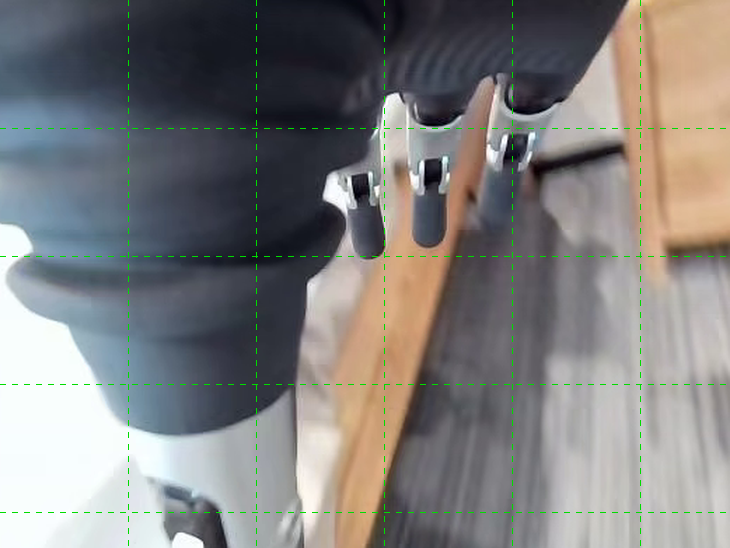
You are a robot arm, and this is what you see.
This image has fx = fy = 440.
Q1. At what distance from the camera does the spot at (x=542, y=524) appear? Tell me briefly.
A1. Approximately 22.9 inches.

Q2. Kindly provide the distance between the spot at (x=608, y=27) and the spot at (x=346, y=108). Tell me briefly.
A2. That's roughly 2.5 inches.

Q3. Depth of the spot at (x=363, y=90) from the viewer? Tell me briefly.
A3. Looks like 2.7 inches.

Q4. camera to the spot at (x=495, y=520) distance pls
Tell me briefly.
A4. Roughly 23.8 inches from the viewpoint.

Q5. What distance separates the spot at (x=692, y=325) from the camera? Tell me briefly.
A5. Estimated at 27.8 inches.

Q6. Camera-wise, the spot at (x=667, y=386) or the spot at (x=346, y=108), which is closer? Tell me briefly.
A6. the spot at (x=346, y=108)

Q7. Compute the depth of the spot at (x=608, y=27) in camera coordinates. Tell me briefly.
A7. 3.8 inches, roughly.

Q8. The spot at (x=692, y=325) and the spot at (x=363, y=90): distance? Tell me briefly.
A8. Best guess: 32.1 inches.

